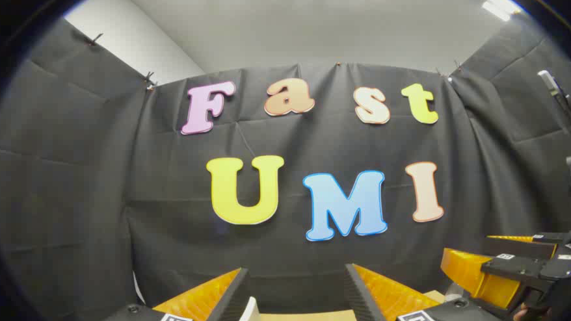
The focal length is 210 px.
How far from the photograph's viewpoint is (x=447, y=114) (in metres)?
0.755

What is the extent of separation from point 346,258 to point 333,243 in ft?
0.327

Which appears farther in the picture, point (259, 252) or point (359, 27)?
point (359, 27)

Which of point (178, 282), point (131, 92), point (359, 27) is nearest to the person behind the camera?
point (178, 282)

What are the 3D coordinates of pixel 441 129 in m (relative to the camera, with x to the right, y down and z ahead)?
(0.741, -0.191, 0.781)

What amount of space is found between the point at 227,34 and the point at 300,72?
1789 mm

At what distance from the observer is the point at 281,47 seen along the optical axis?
7.566 ft

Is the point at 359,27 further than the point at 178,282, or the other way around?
the point at 359,27

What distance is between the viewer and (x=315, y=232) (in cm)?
80.7

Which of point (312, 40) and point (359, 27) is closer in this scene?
point (359, 27)

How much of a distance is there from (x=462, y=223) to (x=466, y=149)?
35.4 centimetres

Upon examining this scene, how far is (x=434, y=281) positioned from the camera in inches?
21.49

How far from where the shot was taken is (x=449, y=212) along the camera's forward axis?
0.629 metres

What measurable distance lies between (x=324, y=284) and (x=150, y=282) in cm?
93.6

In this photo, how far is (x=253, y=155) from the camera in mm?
946

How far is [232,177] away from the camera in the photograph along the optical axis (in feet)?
2.993

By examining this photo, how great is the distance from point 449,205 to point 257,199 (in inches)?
32.85

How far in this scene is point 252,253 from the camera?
81.0 cm

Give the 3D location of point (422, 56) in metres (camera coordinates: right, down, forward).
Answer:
(1.815, -1.684, 2.019)

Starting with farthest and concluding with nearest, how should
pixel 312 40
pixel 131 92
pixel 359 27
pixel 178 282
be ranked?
pixel 312 40
pixel 359 27
pixel 131 92
pixel 178 282

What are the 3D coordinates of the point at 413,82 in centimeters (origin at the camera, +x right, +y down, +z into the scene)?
(70.4, -51.8, 92.9)

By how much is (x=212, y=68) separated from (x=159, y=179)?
2.466 m

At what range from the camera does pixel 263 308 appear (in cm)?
72.8
